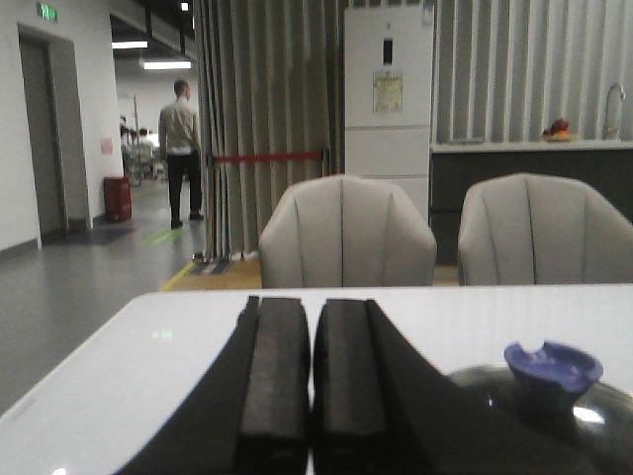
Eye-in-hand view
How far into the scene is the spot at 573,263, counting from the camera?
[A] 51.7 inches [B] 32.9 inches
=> A
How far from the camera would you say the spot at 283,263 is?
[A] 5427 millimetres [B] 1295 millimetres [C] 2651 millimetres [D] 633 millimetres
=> B
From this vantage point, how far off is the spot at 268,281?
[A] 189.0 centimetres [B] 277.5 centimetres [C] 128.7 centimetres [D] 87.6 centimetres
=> C
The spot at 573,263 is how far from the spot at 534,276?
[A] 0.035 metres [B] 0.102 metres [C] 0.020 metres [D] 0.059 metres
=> B
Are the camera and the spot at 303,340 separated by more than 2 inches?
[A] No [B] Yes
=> B
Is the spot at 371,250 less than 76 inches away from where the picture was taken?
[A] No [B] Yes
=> B
